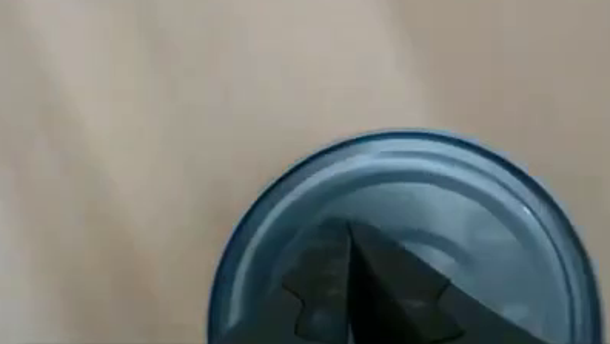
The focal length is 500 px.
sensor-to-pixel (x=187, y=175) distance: 131 mm.
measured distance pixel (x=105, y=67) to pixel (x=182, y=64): 20 mm.
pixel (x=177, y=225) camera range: 131 mm.
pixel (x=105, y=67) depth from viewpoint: 129 mm.
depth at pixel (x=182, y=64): 130 mm.
